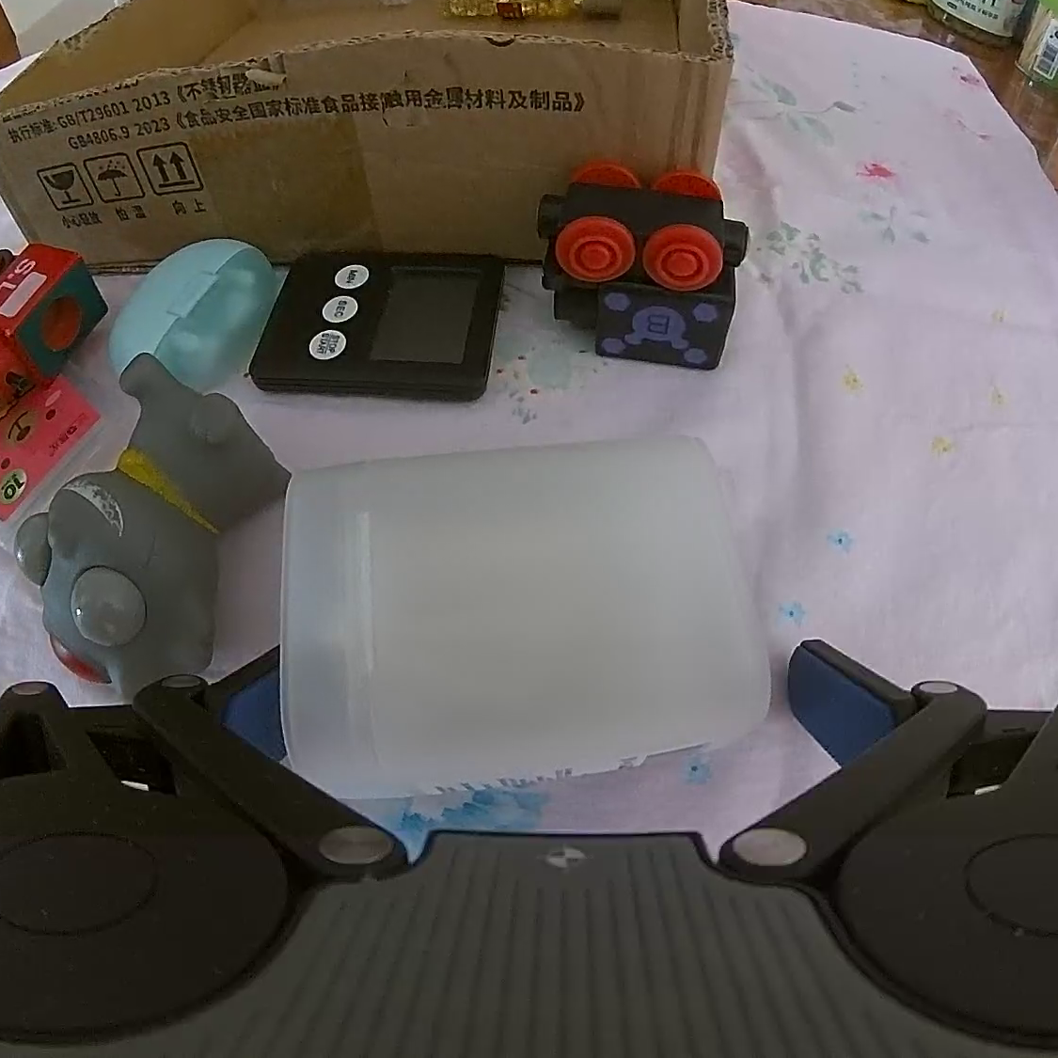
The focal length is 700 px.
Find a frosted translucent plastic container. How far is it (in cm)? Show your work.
Pixel: (528, 609)
Opposite edges: (281, 641), (745, 585)
Size in pixels = √((745 - 281)² + (641 - 585)²) = 467 px
Physical size ≈ 8.5 cm
Depth = focal length × physical size / size in pixels = 700 × 8.5 / 467 = 12.7 cm
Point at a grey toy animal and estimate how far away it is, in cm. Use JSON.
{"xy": [119, 555], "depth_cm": 12.0}
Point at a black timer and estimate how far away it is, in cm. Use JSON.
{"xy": [376, 321], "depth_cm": 18.8}
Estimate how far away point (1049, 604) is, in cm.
15.6
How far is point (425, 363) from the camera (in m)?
0.182
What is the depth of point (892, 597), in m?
0.158
